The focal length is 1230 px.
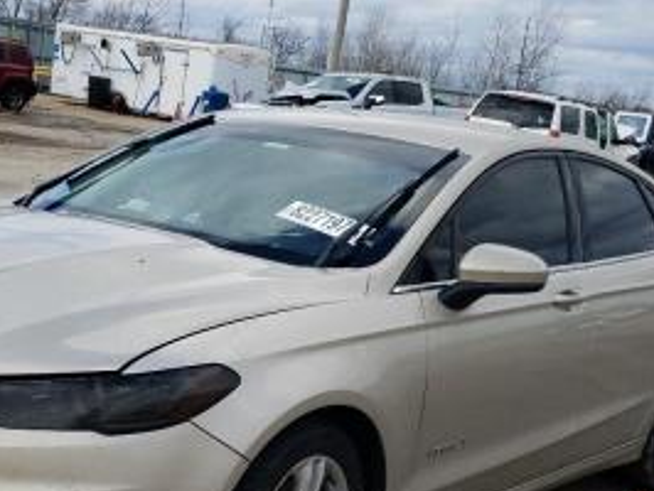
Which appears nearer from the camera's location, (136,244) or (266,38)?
(136,244)

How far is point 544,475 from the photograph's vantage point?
4875 mm

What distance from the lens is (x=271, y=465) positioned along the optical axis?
340 centimetres

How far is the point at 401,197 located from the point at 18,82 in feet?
93.6

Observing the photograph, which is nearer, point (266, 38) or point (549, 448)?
point (549, 448)

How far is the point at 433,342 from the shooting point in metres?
4.03

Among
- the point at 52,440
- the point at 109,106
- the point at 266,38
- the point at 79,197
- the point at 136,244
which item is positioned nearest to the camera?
the point at 52,440

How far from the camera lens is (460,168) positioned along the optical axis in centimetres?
452

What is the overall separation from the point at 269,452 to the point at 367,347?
521 millimetres

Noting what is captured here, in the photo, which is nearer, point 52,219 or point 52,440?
point 52,440

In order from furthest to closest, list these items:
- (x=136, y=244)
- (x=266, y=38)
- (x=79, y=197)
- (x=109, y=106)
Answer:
(x=266, y=38) > (x=109, y=106) > (x=79, y=197) > (x=136, y=244)

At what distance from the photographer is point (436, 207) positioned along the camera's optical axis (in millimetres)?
4286

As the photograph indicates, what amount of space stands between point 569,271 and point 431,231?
943mm

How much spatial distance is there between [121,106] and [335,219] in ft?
113

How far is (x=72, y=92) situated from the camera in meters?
39.7

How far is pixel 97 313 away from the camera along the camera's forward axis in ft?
10.9

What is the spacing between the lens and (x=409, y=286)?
404cm

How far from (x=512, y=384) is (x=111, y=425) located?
1.83 meters

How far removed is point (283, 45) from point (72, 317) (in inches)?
2825

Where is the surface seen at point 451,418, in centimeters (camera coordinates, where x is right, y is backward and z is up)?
(41, -414, -58)

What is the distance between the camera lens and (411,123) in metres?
4.90

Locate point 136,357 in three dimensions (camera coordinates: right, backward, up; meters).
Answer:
(-0.50, -3.19, -0.29)

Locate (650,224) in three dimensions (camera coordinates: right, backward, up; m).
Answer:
(1.46, -5.84, 0.09)
